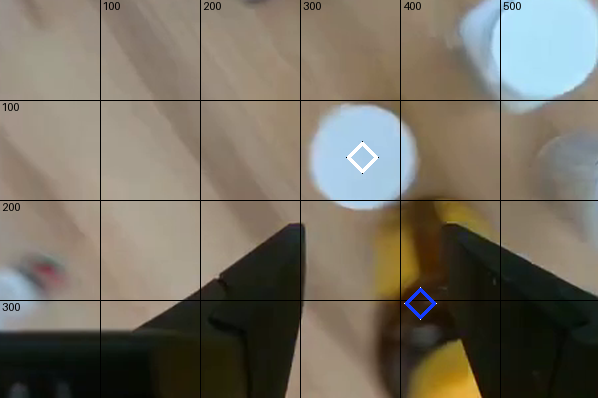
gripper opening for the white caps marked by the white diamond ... 4.5 cm
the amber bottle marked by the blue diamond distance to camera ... 15.3 cm
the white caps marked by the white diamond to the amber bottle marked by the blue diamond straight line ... 6.3 cm
